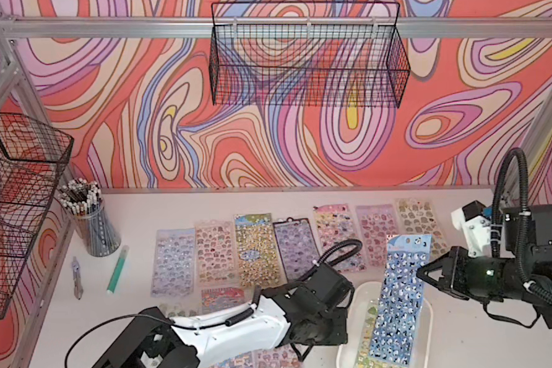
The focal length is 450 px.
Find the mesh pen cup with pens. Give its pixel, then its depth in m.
(83, 200), 0.961 m
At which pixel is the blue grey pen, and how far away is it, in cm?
(75, 266), 105.4 cm
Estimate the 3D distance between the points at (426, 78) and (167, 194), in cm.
72.3
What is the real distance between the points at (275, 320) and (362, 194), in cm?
67.1
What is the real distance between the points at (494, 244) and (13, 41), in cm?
97.5
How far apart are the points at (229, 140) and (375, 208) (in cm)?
41.5
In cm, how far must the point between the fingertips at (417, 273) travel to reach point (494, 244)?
13.0
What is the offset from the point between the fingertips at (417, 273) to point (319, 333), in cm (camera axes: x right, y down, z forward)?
-16.1, 10.1, 1.2
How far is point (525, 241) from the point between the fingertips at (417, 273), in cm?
20.8
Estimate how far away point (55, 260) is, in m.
1.138
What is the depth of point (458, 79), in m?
1.033
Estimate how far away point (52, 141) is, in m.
0.870
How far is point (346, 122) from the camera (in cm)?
111.7
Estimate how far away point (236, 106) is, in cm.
107.6
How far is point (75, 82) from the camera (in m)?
1.014
